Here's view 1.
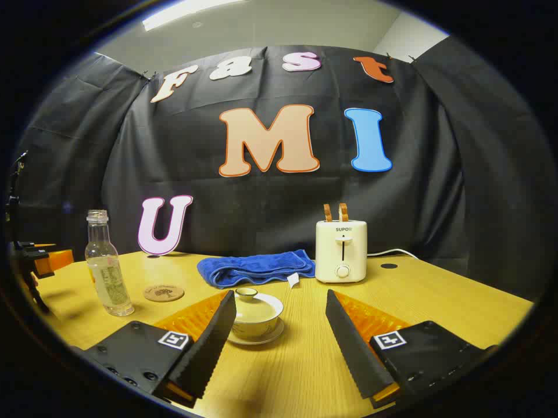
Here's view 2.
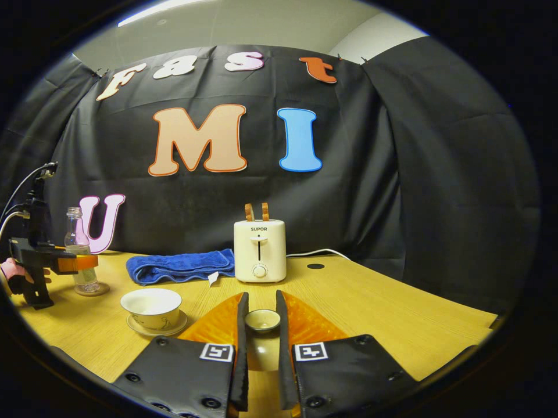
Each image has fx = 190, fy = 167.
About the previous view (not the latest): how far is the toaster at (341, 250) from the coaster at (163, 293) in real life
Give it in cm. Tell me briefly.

My estimate is 47.5 centimeters.

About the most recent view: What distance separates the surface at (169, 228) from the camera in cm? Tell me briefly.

The depth is 71.8 centimeters.

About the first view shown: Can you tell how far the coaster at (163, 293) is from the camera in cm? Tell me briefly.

Roughly 35.1 centimeters from the viewpoint.

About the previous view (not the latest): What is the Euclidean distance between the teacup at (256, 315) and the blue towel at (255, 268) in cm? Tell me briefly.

Looks like 34.8 centimeters.

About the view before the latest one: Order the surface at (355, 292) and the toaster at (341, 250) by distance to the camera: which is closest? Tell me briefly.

The nearer one is the surface at (355, 292).

